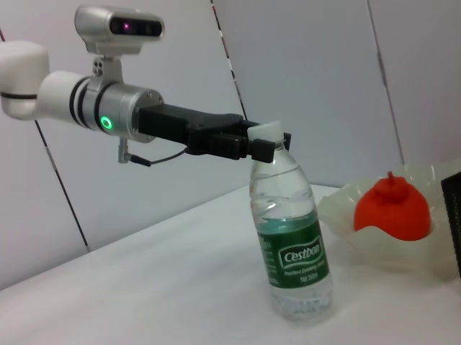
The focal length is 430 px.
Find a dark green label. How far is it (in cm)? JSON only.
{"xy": [295, 258], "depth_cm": 39.1}
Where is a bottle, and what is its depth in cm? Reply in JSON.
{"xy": [284, 211], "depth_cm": 38.4}
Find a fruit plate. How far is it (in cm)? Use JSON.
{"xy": [431, 253], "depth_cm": 42.6}
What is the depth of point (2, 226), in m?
0.75
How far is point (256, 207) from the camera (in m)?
0.40
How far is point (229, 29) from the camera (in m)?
0.88
